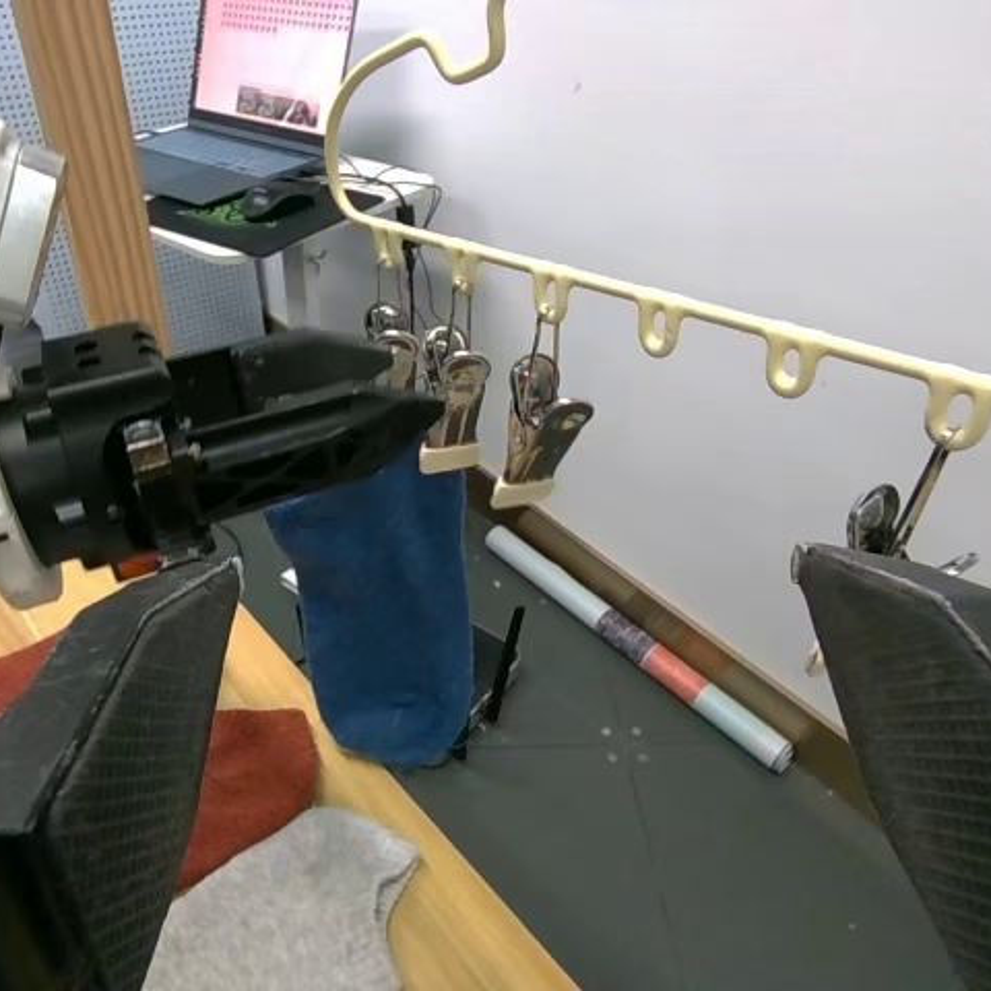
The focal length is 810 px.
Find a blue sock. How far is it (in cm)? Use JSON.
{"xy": [376, 548], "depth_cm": 31.4}
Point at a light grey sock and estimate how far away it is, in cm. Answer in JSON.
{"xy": [294, 913], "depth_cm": 32.8}
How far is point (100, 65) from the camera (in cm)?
42.3
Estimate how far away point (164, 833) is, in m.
0.08
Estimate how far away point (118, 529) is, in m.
0.19
